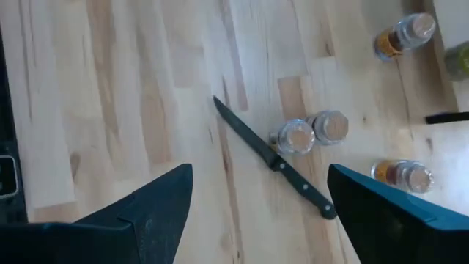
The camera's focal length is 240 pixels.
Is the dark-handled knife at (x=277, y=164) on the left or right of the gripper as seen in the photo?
Right, no doubt.
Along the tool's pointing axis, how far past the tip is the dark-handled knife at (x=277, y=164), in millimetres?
165 mm from the fingertips.
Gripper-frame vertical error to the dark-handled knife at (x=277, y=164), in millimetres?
You'd move 84 mm down.
